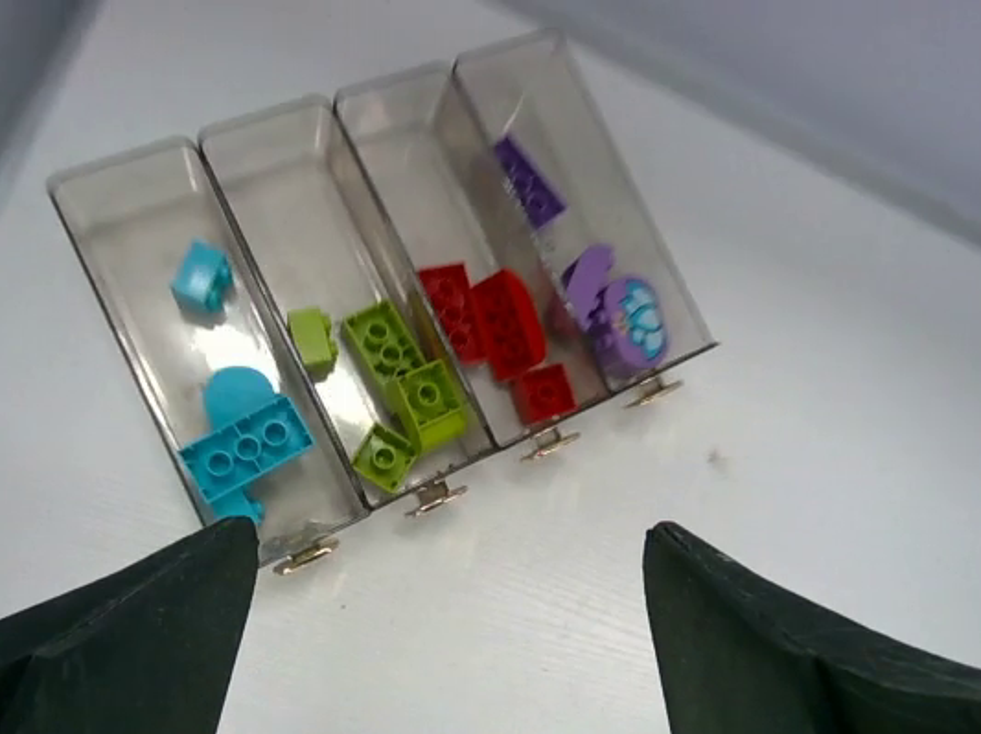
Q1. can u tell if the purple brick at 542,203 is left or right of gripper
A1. right

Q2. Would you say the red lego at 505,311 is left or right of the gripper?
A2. right

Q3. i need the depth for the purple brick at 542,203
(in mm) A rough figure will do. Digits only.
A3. 469

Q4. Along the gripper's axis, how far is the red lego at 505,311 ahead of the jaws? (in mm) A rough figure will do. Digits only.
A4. 272

